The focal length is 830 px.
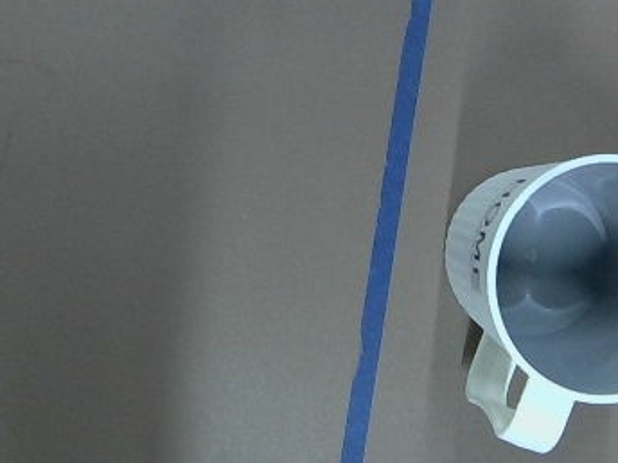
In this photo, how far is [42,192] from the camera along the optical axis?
0.364m

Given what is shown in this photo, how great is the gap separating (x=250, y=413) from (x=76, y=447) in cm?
7.6

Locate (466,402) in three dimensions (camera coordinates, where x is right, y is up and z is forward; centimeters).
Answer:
(7.0, -7.6, 37.2)

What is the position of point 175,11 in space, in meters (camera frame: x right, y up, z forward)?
(-0.058, 0.096, 0.359)

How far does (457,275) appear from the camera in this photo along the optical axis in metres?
0.346

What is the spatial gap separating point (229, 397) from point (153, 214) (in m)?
0.086

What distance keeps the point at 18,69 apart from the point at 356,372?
0.645 feet

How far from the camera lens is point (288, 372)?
0.370 metres

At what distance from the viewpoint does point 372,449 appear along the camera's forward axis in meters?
0.372

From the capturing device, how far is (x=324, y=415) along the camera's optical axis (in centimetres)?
37.1

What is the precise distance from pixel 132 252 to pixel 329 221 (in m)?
0.086

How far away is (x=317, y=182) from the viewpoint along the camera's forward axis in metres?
0.365

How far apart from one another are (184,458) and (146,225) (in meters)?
0.103

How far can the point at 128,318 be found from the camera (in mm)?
368

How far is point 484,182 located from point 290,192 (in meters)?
0.086

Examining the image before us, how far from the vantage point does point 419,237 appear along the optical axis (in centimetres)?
36.7

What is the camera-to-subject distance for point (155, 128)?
36.3 centimetres

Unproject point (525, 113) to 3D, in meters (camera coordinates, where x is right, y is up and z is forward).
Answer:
(0.097, 0.053, 0.364)
